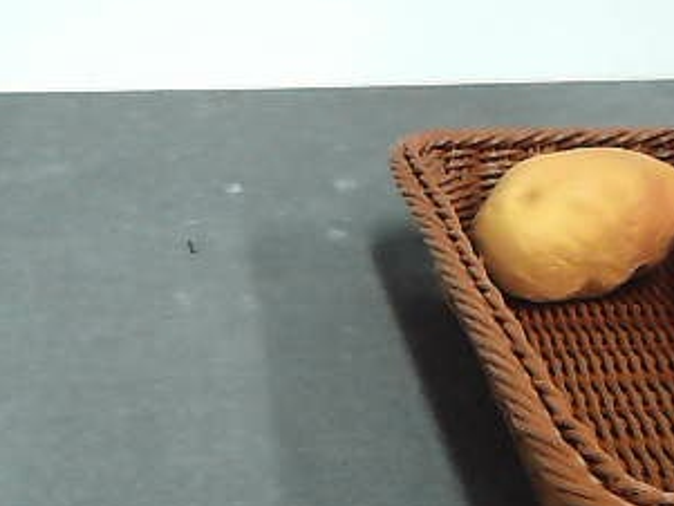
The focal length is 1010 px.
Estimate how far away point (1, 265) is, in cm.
49.3
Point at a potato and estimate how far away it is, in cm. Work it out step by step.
Position in the image: (574, 220)
Edges: (573, 151), (589, 296)
Size in the image = √((589 − 573)² + (296 − 151)²) = 146 px
Real size ≈ 6.0 cm
Distance from the camera = focal length × real size ÷ size in the image = 1010 × 6.0 ÷ 146 = 41.5 cm
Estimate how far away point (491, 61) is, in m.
0.767
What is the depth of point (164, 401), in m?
0.391
